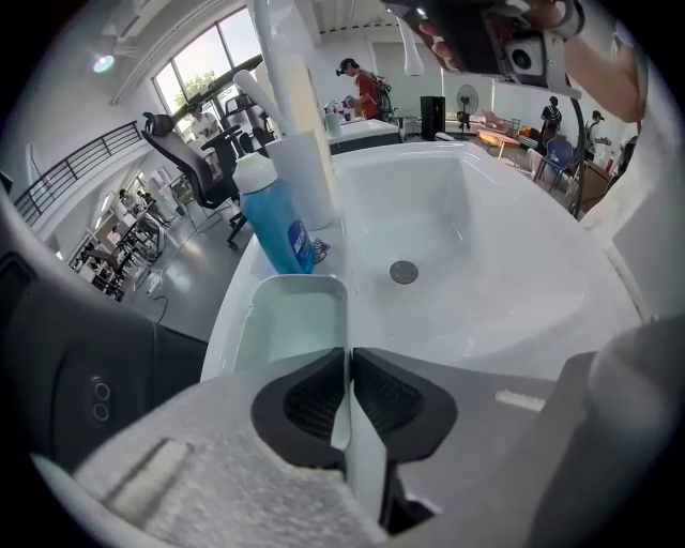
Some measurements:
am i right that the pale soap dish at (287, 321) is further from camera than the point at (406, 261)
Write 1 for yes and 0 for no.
0
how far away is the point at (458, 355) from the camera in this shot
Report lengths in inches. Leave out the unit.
8.5
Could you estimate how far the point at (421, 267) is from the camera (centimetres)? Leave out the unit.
32.5
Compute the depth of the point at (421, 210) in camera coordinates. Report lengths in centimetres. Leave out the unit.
37.7
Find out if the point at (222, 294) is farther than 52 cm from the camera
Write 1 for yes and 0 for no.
1
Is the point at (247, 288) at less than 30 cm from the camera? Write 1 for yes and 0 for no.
1
